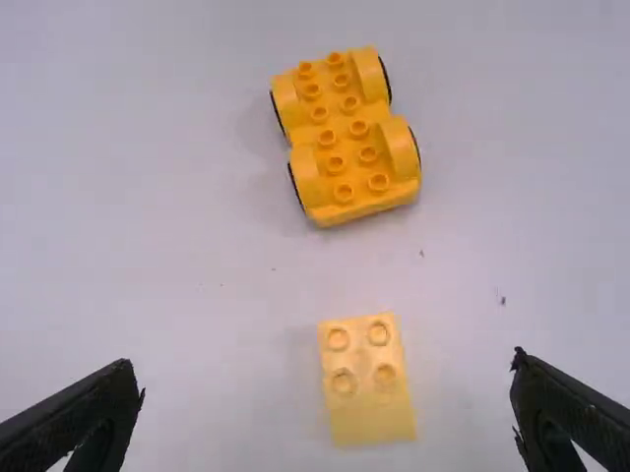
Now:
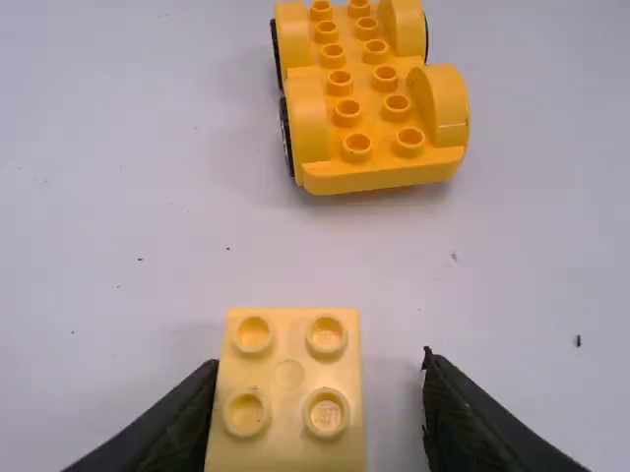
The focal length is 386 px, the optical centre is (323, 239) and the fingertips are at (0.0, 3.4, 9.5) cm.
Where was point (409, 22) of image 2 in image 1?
[371, 77]
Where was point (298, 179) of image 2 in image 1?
[308, 215]
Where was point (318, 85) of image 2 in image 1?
[312, 154]
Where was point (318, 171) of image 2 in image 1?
[320, 214]
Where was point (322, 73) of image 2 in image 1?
[313, 135]
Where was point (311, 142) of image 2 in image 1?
[313, 196]
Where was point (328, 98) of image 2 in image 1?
[320, 157]
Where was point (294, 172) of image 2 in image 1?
[304, 210]
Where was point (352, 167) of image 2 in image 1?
[343, 208]
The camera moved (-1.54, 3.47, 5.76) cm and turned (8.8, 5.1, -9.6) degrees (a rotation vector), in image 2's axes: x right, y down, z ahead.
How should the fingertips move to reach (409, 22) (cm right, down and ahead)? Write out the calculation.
In image 1: (371, 77)
Lens distortion: small
Without the rotation = (371, 77) rotated by (-8.8, -5.1, 9.6) degrees = (355, 151)
Disparity in y = 151 − 22 = 129 px
Pixels from centre = 151 − 239 = -88 px
Depth = (focal length × move down − pixels from centre × move ahead) / disparity = (386 × 3.47 − (-88) × 5.76) / 129 = (1339.42 − (-506.88)) / 129 = 1846.3 / 129 = 14.3 cm
Right of the camera ≈ 3.2 cm
Down from the camera ≈ -8.2 cm
Offset = (right, down, depth) − fingertips = (3.2, -8.2, 14.3) − (0.0, 3.4, 9.5) = (3.2, -11.6, 4.8) cm
If I closed now, would that point be between the fingertips? no
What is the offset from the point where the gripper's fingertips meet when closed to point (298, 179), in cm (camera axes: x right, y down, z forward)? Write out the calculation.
In image 1: (308, 215)
Lens distortion: small
Without the rotation = (308, 215) rotated by (-8.8, -5.1, 9.6) degrees = (273, 269)
Disparity in y = 269 − 179 = 90 px
Pixels from centre = 269 − 239 = 30 px
Depth = (focal length × move down − pixels from centre × move ahead) / disparity = (386 × 3.47 − 30 × 5.76) / 90 = (1339.42 − 172.8) / 90 = 1166.62 / 90 = 13.0 cm
Right of the camera = (x − centre x) × depth / focal length = (298 − 323) × 13.0 / 386 = -0.8 cm
Down from the camera = (y − centre y) × depth / focal length = (179 − 239) × 13.0 / 386 = -2.0 cm
Offset = (right, down, depth) − fingertips = (-0.8, -2.0, 13.0) − (0.0, 3.4, 9.5) = (-0.8, -5.4, 3.5) cm
If I closed now, would that point be between the fingertips? no
